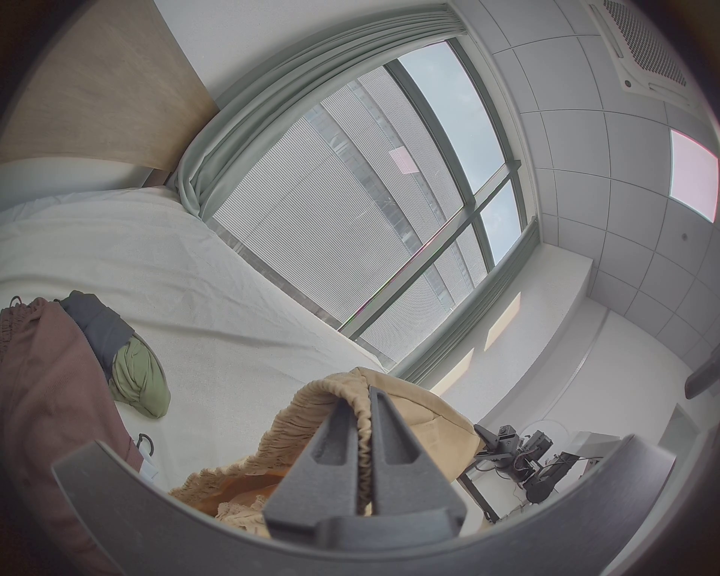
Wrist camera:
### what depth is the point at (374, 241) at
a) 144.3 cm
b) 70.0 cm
a

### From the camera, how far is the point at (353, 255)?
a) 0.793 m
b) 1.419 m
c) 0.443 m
b

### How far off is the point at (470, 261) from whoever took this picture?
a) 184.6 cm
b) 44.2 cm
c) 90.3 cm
a

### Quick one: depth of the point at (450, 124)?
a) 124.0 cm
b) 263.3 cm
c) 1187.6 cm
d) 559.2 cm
a

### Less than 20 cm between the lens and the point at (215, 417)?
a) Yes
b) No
b

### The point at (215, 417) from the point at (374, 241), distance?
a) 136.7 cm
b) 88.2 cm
a

